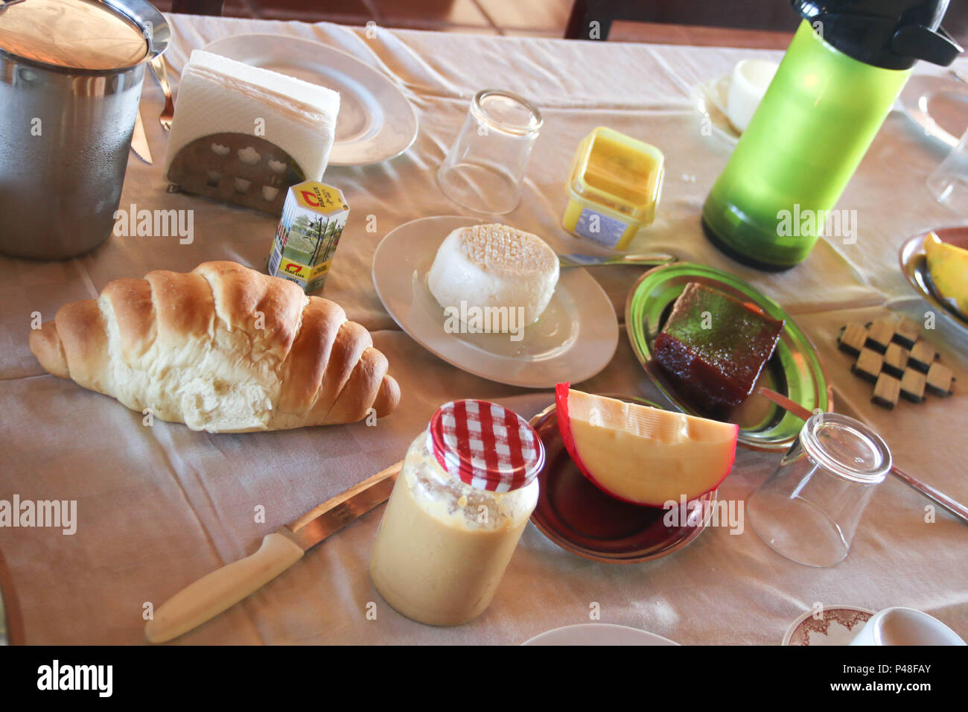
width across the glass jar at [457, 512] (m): 0.08
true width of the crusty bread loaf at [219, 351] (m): 0.11
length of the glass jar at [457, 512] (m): 0.13
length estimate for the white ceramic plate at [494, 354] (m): 0.20
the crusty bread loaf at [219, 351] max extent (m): 0.23
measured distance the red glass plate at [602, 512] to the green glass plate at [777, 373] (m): 0.25
